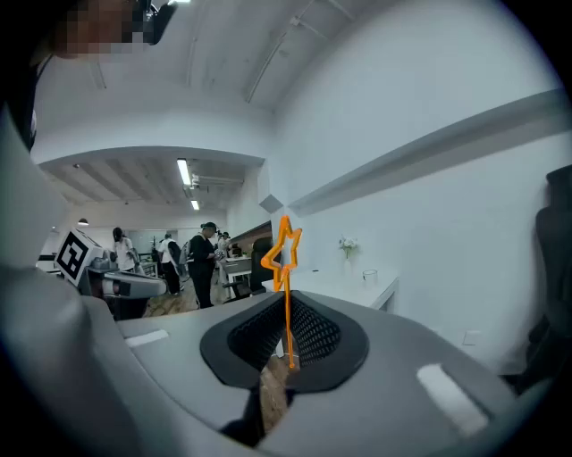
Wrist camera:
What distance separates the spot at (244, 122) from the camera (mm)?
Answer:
about 1528 mm
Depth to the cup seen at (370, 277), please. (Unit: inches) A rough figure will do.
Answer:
about 24 in
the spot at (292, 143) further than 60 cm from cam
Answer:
yes
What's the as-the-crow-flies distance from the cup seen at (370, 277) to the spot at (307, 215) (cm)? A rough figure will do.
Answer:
about 95 cm
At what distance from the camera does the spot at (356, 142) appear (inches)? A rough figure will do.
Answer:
about 29 in
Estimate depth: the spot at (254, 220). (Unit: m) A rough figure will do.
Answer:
about 2.71 m
